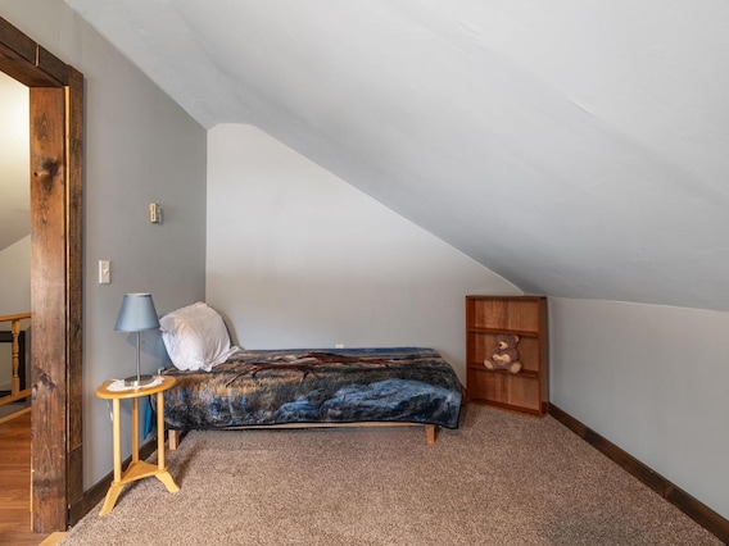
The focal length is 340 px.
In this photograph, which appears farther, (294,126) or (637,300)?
(294,126)

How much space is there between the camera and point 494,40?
879mm

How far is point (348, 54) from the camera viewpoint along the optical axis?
53.2 inches

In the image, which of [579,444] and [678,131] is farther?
[579,444]

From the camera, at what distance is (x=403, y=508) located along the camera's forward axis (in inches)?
65.6

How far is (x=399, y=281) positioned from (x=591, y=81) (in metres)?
2.51

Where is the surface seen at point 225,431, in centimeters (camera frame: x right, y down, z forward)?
(-105, 120, 256)

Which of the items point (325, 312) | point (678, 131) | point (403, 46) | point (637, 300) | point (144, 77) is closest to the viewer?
point (678, 131)

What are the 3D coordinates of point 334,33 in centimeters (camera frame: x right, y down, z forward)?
(-11, -92, 129)

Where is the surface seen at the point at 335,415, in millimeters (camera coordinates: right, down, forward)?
(-191, 960, 2267)

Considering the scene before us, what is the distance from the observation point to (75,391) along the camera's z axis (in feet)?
5.35

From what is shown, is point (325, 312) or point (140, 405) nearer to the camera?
point (140, 405)

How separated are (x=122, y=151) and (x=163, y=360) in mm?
1440

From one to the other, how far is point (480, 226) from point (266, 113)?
6.20ft

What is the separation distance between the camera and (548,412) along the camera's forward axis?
2840 millimetres

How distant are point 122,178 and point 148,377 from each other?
120 centimetres

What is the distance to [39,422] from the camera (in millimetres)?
1573

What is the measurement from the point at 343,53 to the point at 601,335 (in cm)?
229

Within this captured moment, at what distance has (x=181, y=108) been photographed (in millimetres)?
2725

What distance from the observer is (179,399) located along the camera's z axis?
2.18 metres

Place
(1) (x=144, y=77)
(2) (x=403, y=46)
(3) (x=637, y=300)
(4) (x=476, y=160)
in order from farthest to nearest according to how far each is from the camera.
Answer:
(1) (x=144, y=77), (3) (x=637, y=300), (4) (x=476, y=160), (2) (x=403, y=46)

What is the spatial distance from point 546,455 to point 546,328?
1.11 m

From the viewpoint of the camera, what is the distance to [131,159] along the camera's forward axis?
209 centimetres
